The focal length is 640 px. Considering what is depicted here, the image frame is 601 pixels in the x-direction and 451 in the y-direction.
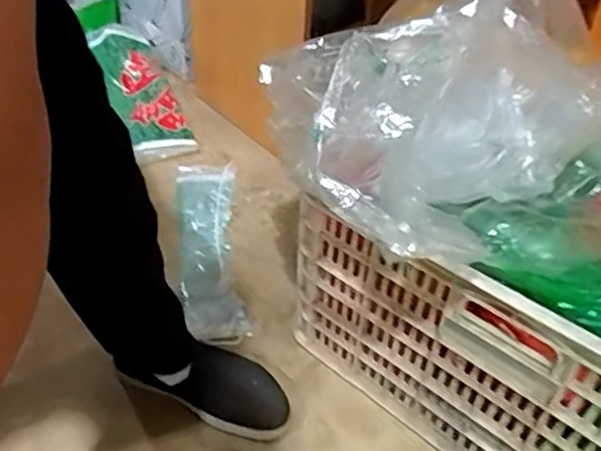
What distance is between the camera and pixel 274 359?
91.2cm

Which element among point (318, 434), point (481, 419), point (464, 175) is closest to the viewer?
point (464, 175)

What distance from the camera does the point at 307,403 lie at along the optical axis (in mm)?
874

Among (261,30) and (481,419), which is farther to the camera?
(261,30)

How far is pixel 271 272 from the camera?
41.23 inches

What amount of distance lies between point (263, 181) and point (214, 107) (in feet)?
0.903

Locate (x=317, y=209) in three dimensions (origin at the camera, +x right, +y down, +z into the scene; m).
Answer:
(0.017, -0.018, 0.765)

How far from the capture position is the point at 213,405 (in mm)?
813

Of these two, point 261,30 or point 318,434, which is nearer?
point 318,434

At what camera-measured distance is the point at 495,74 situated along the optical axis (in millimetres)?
653

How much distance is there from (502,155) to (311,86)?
0.688 ft

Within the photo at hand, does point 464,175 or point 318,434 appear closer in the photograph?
point 464,175

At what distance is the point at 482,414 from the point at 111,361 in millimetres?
492

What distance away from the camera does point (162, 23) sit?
4.514 feet

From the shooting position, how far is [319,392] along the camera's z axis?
34.82 inches

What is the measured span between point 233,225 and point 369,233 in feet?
1.940

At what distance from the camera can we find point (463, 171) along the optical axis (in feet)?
2.168

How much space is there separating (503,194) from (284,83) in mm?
263

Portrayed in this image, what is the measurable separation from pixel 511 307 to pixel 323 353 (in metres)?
0.342

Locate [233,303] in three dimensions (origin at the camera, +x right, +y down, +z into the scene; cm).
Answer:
(-10.8, 12.2, 98.3)

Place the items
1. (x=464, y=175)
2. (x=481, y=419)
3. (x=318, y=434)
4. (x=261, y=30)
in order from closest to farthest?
(x=464, y=175) → (x=481, y=419) → (x=318, y=434) → (x=261, y=30)

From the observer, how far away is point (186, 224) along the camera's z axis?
109.1 cm

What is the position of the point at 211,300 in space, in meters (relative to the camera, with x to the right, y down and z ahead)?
(-0.143, 0.118, 0.985)
